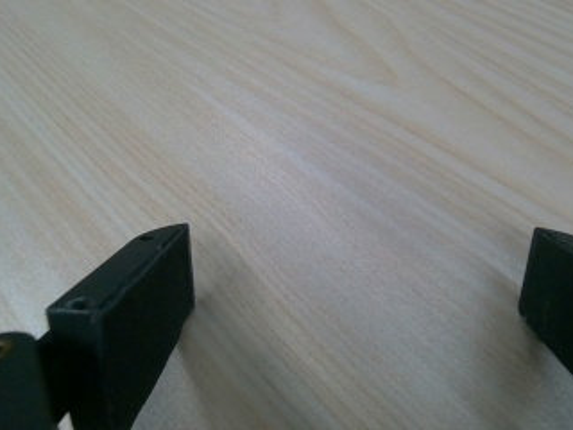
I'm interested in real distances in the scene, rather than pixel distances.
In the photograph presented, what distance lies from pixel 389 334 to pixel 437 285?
0.062 ft

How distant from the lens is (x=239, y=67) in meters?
0.145

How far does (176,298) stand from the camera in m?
0.078

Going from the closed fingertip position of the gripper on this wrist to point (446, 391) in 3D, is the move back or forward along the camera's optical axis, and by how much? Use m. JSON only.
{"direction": "back", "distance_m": 0.022}

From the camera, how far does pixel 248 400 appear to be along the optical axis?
0.093 m

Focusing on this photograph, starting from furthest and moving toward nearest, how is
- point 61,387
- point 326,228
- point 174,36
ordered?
1. point 174,36
2. point 326,228
3. point 61,387

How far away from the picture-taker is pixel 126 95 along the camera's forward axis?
0.466 feet

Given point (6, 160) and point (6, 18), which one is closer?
point (6, 160)

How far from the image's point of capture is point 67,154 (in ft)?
0.431

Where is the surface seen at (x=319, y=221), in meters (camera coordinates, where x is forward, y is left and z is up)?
(0.113, -0.010, -0.002)

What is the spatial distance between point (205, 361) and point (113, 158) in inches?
2.83

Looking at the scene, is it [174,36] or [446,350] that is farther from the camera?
[174,36]

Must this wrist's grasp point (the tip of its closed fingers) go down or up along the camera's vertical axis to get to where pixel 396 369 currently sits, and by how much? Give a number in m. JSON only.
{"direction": "down", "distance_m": 0.031}

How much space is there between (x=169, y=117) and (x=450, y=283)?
104 mm

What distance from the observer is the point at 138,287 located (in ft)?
0.208

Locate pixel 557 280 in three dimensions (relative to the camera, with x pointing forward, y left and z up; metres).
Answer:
(0.073, -0.054, -0.013)

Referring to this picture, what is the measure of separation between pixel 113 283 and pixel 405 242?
0.250 ft

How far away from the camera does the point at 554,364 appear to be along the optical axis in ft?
0.297

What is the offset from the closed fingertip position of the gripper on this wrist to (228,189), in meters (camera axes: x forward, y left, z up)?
(0.009, 0.036, 0.014)

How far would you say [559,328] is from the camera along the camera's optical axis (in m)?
0.073

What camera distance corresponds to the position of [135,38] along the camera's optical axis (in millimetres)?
157

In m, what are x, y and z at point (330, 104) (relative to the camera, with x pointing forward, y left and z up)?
(0.134, -0.015, 0.038)

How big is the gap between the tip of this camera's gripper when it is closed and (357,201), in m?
0.012

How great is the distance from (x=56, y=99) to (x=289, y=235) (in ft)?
0.327

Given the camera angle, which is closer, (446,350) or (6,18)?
(446,350)

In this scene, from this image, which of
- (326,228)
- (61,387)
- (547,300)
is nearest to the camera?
(61,387)

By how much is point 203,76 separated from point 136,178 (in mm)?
46
